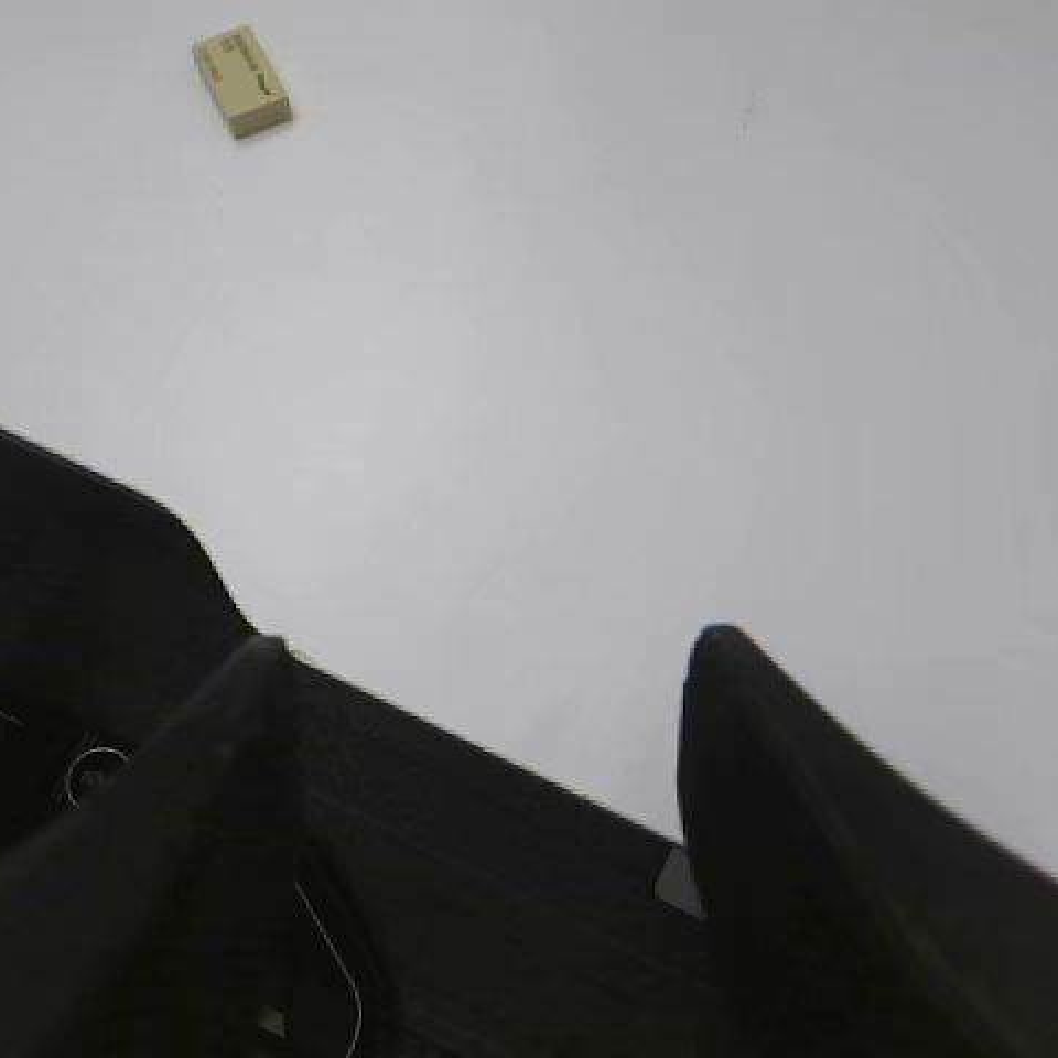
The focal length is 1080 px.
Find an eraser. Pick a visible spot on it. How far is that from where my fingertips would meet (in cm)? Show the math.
Where the fingertips would meet: at (499, 714), depth ~ 12.1 cm
Eraser: at (247, 89), depth ~ 35.2 cm
Forward = object depth - fingertip depth = 35.2 - 12.1 = 23.1 cm
Right of the fingertips ~ -8.4 cm
Down from the fingertips ~ -15.5 cm
Distance = sqrt(forward**2 + right**2 + down**2) = sqrt(23.1**2 + (-8.4)**2 + (-15.5)**2) = 29.1 cm
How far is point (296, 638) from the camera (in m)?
0.308
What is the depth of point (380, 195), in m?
0.354
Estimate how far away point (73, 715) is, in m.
0.963
